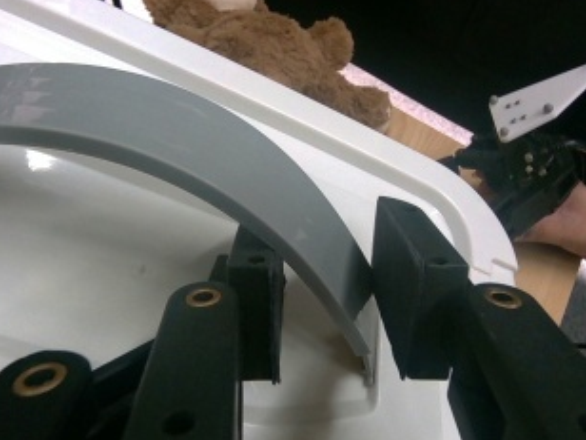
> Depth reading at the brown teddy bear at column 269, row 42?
About 37.7 cm
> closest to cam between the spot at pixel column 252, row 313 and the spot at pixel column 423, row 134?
The spot at pixel column 252, row 313
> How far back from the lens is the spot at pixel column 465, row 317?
About 7.1 cm
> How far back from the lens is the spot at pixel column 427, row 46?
About 117.0 cm
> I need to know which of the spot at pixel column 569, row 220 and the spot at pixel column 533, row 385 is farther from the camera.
The spot at pixel column 569, row 220
